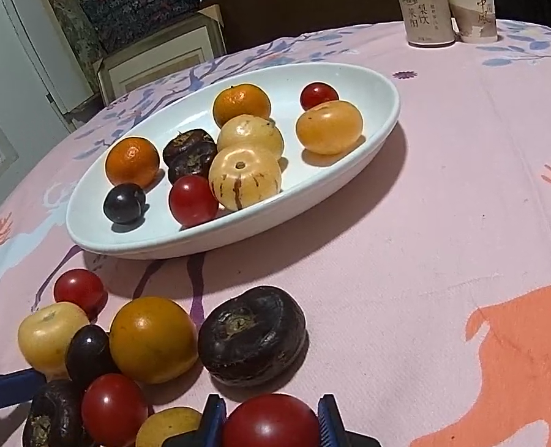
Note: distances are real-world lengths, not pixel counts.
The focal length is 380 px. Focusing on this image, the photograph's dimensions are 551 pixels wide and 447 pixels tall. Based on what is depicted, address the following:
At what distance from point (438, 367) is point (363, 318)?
0.125ft

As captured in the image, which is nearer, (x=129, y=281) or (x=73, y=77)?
(x=129, y=281)

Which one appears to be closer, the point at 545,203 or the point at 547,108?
the point at 545,203

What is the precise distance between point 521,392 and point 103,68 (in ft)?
6.04

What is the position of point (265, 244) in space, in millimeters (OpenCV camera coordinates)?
(-5, 11, 202)

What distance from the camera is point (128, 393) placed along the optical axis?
129mm

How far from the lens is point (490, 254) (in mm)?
151

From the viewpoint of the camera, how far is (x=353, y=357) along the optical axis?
134mm

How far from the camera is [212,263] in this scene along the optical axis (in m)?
0.20

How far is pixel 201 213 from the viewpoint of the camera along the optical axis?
21.1cm

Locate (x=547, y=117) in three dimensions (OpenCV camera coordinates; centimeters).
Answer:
(20.6, -9.7, 23.0)

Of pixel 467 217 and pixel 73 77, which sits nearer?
pixel 467 217

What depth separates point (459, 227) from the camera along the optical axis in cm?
17.0

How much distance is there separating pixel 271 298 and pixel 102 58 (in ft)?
6.04

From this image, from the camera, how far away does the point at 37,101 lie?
1.34 m

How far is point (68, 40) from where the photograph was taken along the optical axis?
1.43 metres

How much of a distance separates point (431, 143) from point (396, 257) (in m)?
0.11

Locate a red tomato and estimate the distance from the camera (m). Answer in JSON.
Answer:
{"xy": [270, 440], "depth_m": 0.094}
